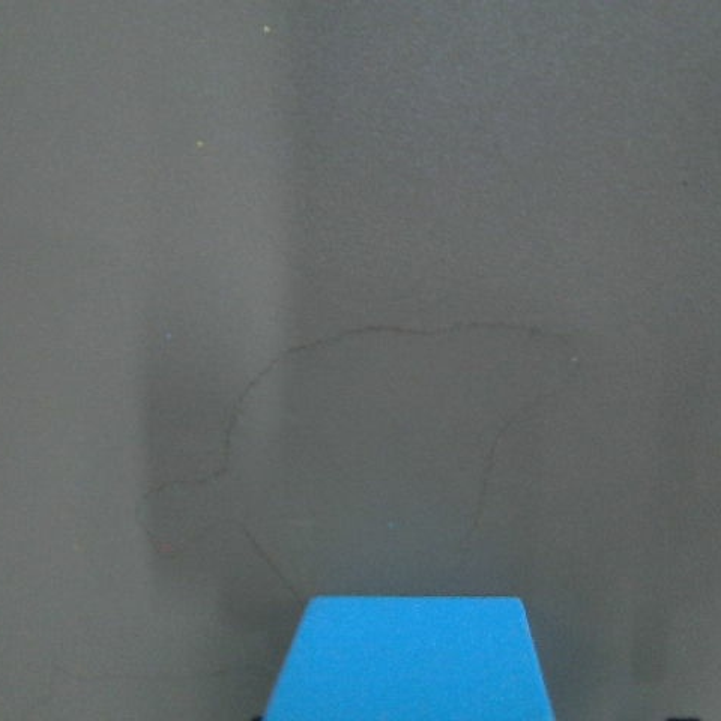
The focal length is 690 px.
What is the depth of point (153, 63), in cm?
15.4
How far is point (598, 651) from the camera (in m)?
0.166
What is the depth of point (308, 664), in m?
0.129
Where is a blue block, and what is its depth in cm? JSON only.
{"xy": [370, 660], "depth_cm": 13.2}
